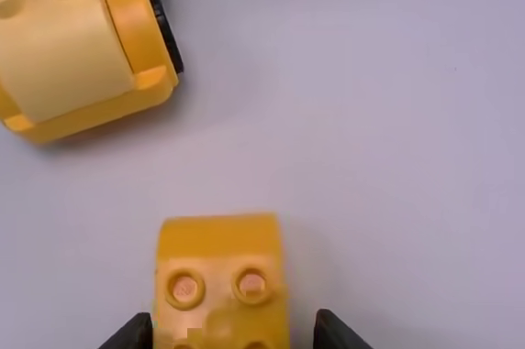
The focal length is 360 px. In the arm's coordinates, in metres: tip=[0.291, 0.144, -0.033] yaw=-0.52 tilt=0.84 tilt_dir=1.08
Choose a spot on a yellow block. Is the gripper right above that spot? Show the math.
Yellow block: pixel (219, 332)
Where the gripper would land: (235, 332)
Gap right in the picture ≈ -0.003 m
Gap up in the picture ≈ -0.001 m
Picture right, in the arm's axes = (cos(yaw), sin(yaw)) = (cos(-0.52), sin(-0.52)) = (0.868, -0.497)
Picture up, in the arm's axes = (-sin(yaw), cos(yaw)) = (0.497, 0.868)
Move = gap right × picture right + gap up × picture up = -0.003 × (0.868, -0.497) + (-0.001) × (0.497, 0.868) = (-0.003, 0.001) m
Goal = tip + move = (0.291, 0.144) + (-0.003, 0.001) = (0.288, 0.145) m
Distance to move = √((-0.003)² + 0.001²) = 0.003 m
Lined up (within 0.02 m)? 0.003 < 0.02, so yes
